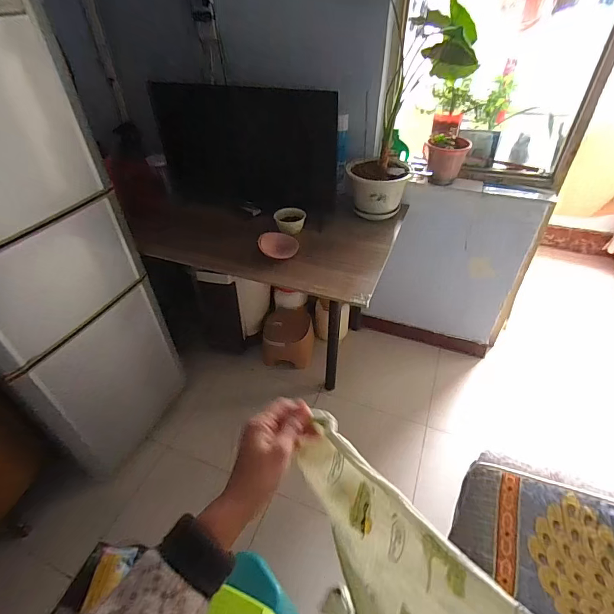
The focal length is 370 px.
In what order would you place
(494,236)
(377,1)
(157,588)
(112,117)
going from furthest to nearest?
(112,117) → (494,236) → (377,1) → (157,588)

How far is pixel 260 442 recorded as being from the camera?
1.262 feet

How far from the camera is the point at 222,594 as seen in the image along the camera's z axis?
31.29 inches

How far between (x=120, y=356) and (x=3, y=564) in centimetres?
79.9

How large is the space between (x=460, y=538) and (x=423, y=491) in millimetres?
521

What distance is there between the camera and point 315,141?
4.771 feet

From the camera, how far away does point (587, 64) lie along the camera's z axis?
133.8 cm

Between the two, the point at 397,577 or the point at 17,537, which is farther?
the point at 17,537

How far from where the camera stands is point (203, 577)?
330 millimetres

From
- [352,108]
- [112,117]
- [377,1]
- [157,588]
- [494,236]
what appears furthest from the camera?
[112,117]

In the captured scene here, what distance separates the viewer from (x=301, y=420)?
0.411 m

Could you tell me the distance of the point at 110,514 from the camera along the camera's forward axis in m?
1.484

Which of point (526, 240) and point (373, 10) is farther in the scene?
point (526, 240)

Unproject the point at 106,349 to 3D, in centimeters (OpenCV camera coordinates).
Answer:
(-71.8, 15.2, 131.8)

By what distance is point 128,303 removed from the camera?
1.355 metres

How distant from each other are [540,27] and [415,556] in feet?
6.201

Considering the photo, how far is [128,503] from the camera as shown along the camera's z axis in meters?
1.524

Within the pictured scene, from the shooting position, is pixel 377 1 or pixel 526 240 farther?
pixel 526 240

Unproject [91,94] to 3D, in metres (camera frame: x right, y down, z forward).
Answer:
(-0.955, -0.942, 1.628)

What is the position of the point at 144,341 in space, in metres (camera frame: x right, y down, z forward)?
(-0.658, 0.140, 1.489)

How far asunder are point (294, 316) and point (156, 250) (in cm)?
78.4

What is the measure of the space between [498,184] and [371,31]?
2.528 feet

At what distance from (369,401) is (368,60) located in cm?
152.5
